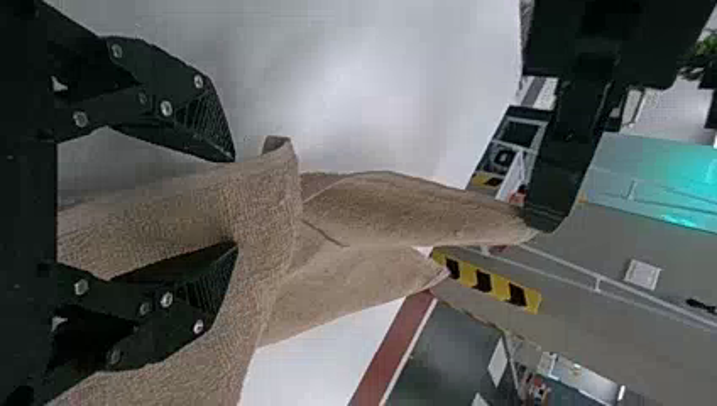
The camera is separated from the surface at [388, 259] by 0.37 meters.
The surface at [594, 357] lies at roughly 2.01 meters from the camera.
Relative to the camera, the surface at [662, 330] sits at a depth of 1.61 meters.
